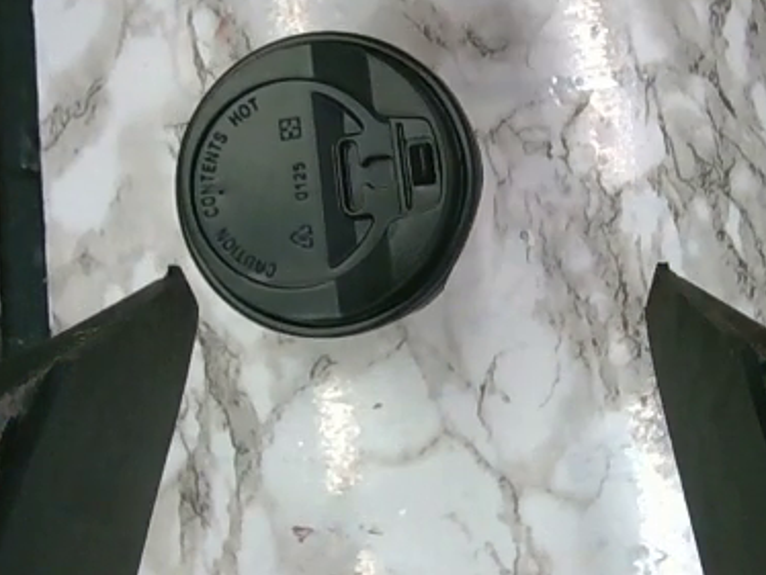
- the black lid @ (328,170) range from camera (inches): 8.9
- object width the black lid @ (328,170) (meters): 0.086
